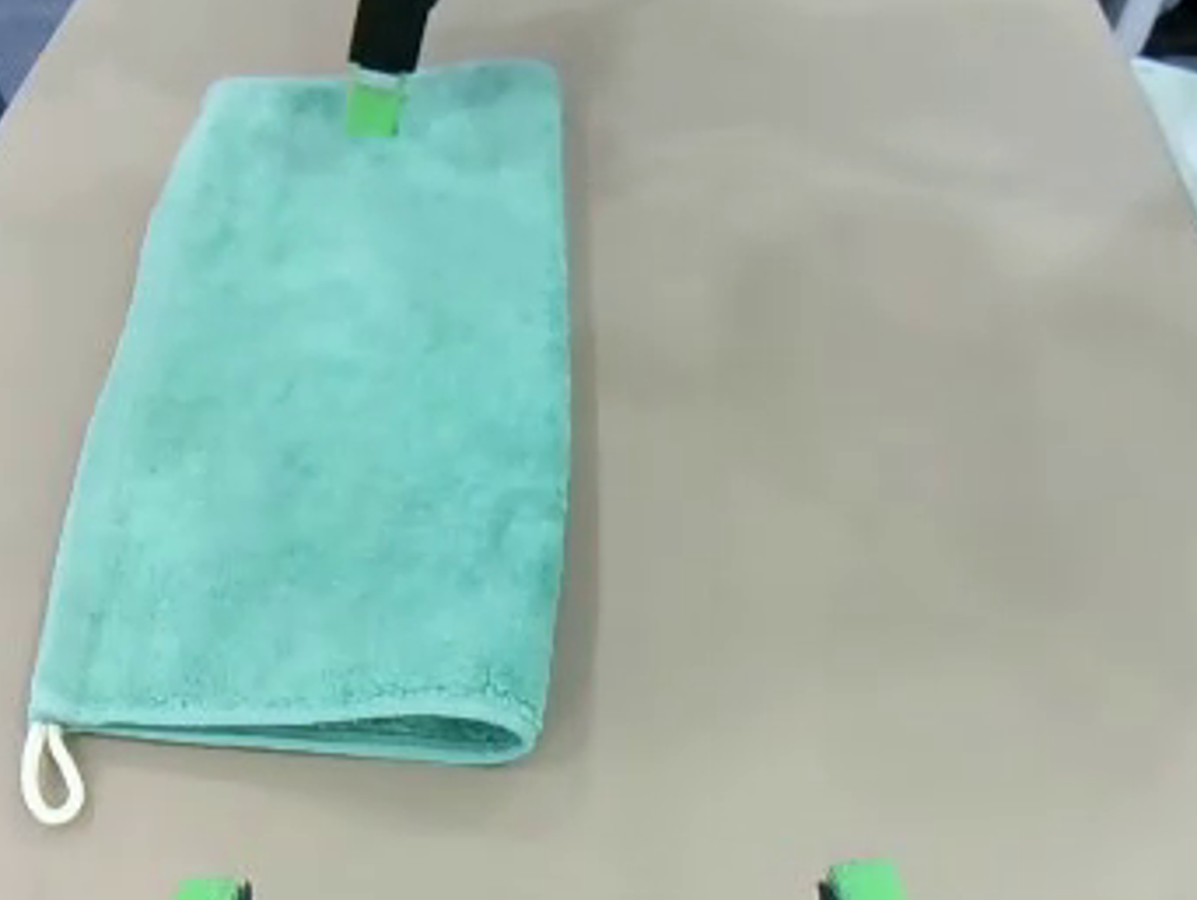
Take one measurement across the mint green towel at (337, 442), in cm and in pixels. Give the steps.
True size ≈ 17.8 cm
Edge pixels: (85, 442), (568, 442)
Size in pixels = 568 - 85 = 483 px
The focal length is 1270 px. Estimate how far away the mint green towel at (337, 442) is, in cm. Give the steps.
Depth = focal length × true size / size in pixels = 1270 × 17.8 / 483 = 46.8 cm
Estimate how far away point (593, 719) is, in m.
0.402
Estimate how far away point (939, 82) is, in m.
0.617
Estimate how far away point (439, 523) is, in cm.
43.7
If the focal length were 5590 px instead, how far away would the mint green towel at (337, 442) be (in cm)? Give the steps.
Depth = focal length × true size / size in pixels = 5590 × 17.8 / 483 = 206.0 cm
